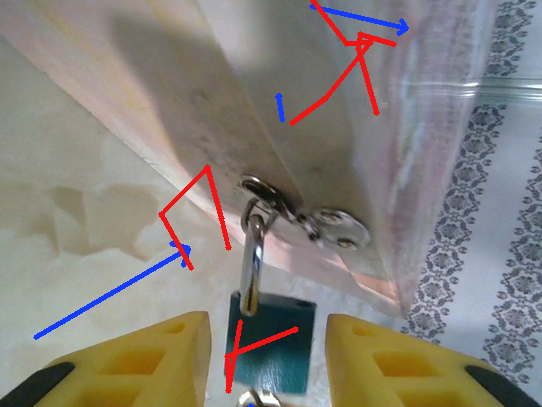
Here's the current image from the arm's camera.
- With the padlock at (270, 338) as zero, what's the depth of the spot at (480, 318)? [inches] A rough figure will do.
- Roughly 20 inches.
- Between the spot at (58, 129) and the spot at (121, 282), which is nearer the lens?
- The spot at (58, 129).
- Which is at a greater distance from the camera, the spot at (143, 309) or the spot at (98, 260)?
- The spot at (143, 309).
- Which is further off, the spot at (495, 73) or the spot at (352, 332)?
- The spot at (495, 73).
